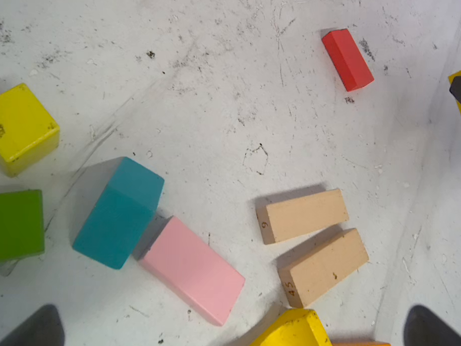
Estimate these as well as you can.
the pink block at (180, 259) long side ... 6.0 centimeters
the green block at (5, 215) or the red block at (338, 41) in front ... The green block
sensor-to-cube at (15, 127) distance ... 16.9 centimeters
required jaw opening for the teal block at (126, 207) ... 2.9 centimeters
range to the pink block at (180, 259) ... 19.9 centimeters
